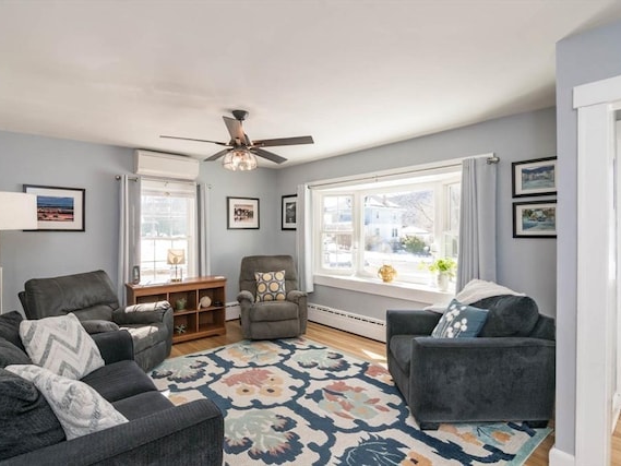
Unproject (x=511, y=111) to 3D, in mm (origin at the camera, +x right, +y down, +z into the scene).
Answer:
(1743, -1053, 3074)

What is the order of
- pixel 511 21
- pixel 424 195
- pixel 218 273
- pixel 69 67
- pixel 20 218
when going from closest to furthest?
pixel 511 21 → pixel 69 67 → pixel 20 218 → pixel 424 195 → pixel 218 273

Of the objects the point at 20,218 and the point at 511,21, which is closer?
the point at 511,21

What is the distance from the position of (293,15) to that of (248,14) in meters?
0.21

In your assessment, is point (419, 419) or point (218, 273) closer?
point (419, 419)

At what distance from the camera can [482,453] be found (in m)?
2.13

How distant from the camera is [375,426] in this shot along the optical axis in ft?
7.88

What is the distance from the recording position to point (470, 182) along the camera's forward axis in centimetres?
332

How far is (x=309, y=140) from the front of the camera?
288 cm

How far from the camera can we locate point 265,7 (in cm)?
160

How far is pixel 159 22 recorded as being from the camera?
1.70 m

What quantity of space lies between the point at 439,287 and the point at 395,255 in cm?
81

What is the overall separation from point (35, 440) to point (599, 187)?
8.66 feet

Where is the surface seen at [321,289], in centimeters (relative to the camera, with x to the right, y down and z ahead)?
(16, 83, 511)

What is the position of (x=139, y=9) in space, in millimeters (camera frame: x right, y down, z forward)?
(-795, -1036, 1597)

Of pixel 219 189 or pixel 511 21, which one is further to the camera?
pixel 219 189

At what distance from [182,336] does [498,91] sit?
13.3 ft

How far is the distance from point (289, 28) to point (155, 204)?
3.51 meters

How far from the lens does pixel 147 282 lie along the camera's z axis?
14.2 ft

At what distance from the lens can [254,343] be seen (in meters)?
4.13

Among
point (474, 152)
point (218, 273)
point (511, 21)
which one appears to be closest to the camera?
point (511, 21)

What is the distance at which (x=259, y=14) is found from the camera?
5.44 ft

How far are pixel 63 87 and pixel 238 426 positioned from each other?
2.69 m
